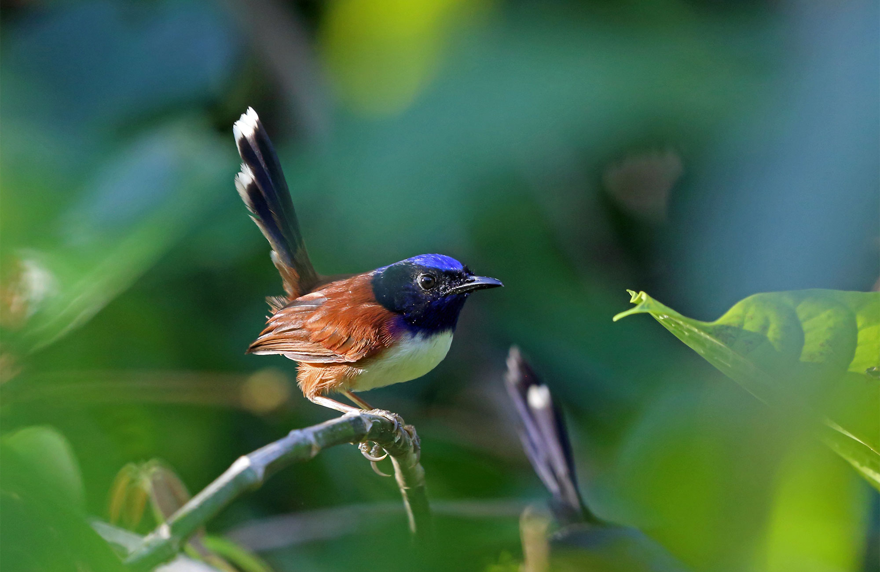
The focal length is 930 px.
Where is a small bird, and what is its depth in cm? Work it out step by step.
Location: (346, 305)
Opposite edges: (232, 128), (422, 374)
Apparent span = √((422 − 232)² + (374 − 128)²) = 311 px
Real span ≈ 8.9 cm
Depth = focal length × real span / apparent span = 930 × 8.9 / 311 = 26.6 cm
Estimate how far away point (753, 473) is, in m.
0.307
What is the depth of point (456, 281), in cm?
26.5
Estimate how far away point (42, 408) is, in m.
0.395
